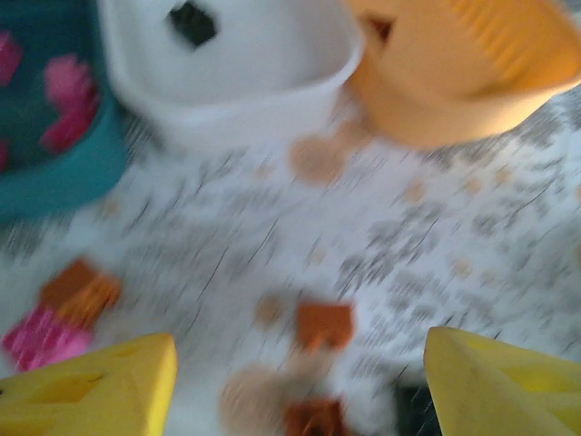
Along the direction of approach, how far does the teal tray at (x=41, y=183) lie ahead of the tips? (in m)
0.113
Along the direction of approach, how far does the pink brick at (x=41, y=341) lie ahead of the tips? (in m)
0.072
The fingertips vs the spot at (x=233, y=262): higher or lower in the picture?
lower
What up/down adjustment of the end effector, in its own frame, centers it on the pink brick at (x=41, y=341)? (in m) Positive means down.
0.071
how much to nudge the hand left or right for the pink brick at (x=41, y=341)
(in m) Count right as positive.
-0.139
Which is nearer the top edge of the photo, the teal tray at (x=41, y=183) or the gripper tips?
the teal tray at (x=41, y=183)
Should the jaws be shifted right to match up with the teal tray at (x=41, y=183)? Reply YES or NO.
NO
